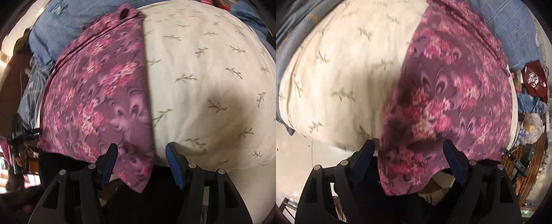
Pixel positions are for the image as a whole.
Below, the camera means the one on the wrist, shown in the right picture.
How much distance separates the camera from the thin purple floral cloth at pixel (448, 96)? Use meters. I'd say 0.145 m.
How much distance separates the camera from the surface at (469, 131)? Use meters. I'd say 0.171 m.
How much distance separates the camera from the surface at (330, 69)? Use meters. I'd say 0.090 m.
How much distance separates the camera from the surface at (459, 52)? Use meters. I'd say 0.146 m.
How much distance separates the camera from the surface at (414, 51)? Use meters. I'd say 0.124 m.
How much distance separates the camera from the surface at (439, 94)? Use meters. I'd say 0.139 m.
